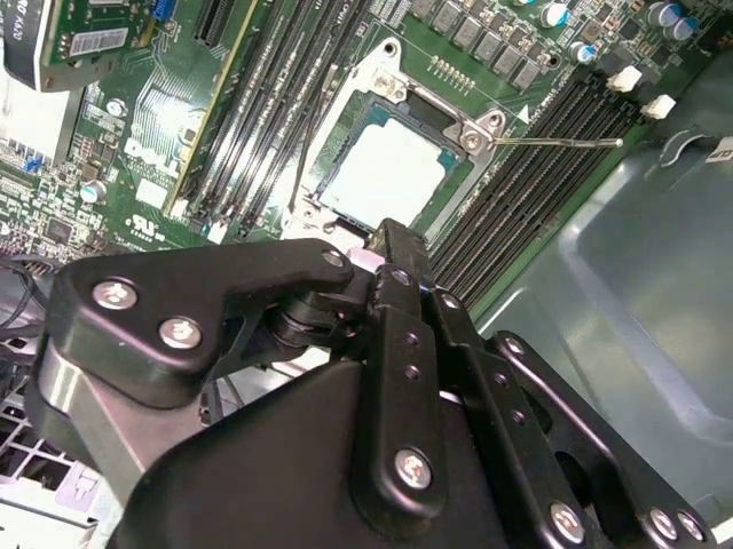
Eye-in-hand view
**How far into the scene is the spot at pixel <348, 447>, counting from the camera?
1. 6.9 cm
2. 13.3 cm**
1

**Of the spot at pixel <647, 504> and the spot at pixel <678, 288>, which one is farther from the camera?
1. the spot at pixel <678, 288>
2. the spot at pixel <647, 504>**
1

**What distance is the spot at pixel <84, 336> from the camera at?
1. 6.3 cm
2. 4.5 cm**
1

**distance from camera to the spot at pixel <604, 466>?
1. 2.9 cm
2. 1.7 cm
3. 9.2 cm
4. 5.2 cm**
3

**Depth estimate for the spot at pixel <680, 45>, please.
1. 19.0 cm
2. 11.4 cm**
1

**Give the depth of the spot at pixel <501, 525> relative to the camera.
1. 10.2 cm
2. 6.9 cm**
2

